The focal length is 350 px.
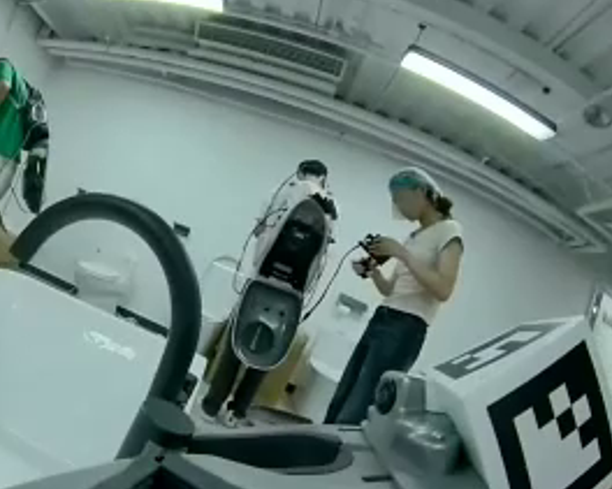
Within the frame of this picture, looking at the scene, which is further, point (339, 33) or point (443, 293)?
point (339, 33)

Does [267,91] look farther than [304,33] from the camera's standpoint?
Yes

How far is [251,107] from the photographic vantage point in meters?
3.590

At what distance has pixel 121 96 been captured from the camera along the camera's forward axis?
3404 millimetres

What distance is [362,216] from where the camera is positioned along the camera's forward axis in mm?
3677

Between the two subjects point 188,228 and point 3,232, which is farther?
point 188,228

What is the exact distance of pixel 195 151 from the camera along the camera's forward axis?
3468mm

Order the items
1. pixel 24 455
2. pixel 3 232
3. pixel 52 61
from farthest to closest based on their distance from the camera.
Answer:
pixel 52 61 → pixel 3 232 → pixel 24 455

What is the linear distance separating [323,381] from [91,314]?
2291 mm

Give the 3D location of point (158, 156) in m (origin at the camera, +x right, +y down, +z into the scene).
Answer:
(-1.453, -0.957, 3.397)

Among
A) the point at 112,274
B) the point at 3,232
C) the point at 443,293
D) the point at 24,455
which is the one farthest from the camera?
the point at 112,274

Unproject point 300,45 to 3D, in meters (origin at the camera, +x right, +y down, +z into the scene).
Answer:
(0.048, -1.639, 2.867)

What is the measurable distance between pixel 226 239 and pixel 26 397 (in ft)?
8.925

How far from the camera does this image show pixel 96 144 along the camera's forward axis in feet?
10.788

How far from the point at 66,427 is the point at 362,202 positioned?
3.309 metres

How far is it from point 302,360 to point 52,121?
148.22 inches

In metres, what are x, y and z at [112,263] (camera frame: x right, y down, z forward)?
(-1.730, 0.147, 2.860)

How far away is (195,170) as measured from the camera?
3.445m

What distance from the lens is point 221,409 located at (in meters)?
2.049

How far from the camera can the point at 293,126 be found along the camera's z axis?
144.37 inches

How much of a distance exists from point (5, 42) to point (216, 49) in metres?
2.218

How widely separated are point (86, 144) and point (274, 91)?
2.070 metres

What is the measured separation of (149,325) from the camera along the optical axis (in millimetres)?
3158
